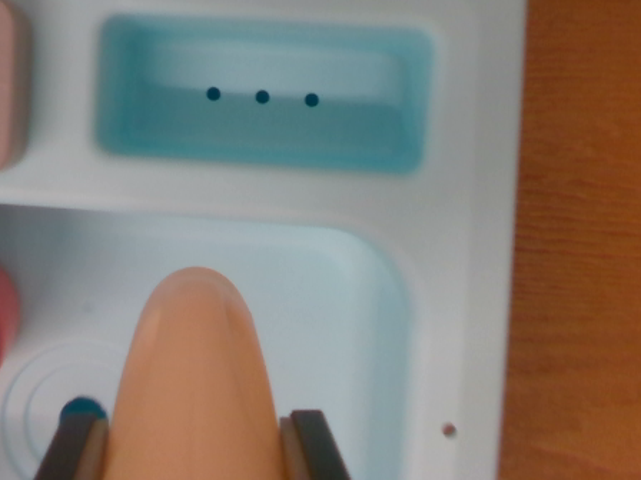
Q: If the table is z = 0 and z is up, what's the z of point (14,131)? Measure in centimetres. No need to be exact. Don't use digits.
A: eleven centimetres
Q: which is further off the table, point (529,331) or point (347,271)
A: point (347,271)
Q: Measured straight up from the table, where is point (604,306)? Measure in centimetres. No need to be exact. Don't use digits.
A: zero centimetres
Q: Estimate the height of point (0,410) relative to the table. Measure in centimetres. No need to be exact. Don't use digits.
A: four centimetres
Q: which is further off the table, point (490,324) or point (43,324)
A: point (490,324)
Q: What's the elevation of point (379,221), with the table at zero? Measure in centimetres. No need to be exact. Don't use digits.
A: ten centimetres
